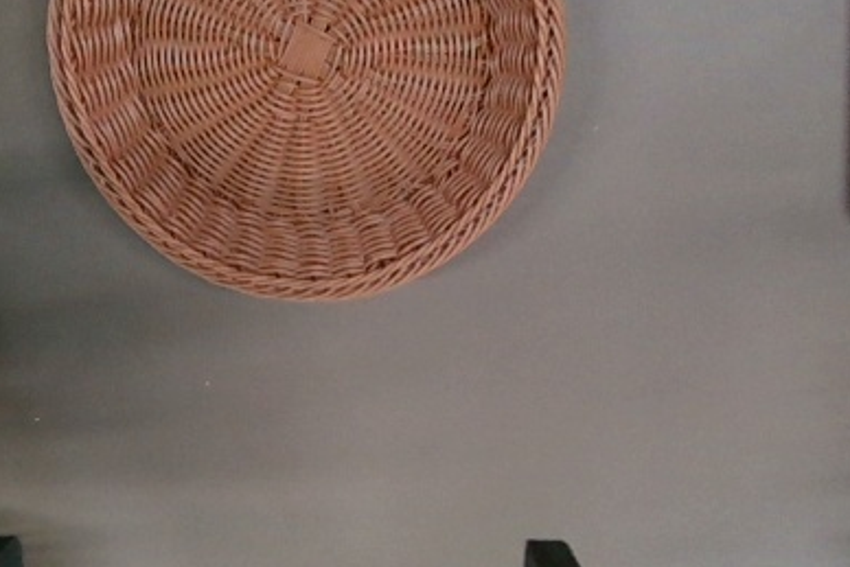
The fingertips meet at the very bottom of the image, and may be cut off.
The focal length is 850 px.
remaining fingertip advance to the round reddish-brown basket at <305, 29>, in cm?
37.7 cm

